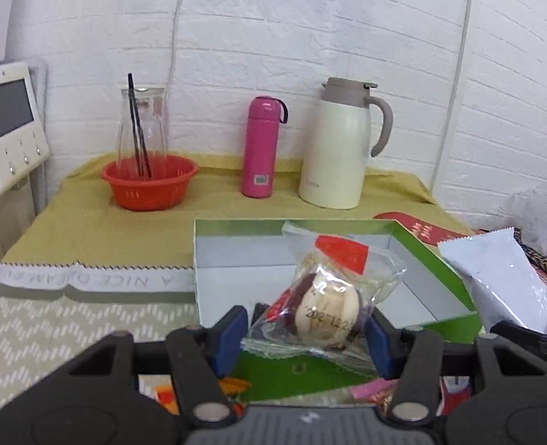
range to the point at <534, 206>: 0.854 meters.
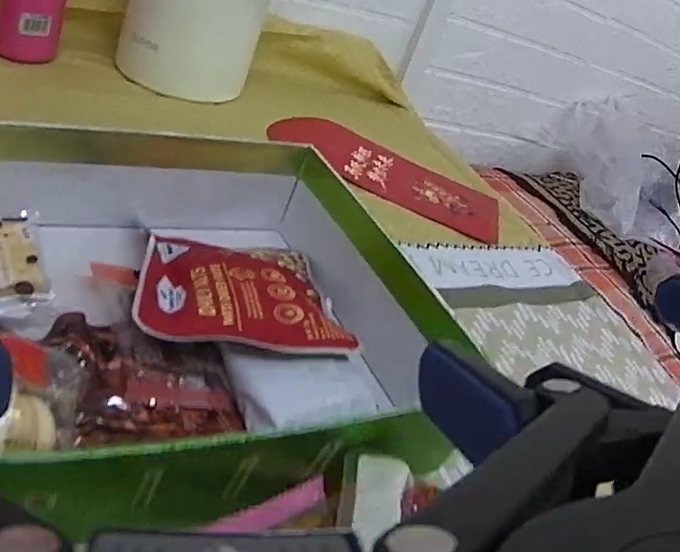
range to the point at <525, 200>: 0.906 meters.
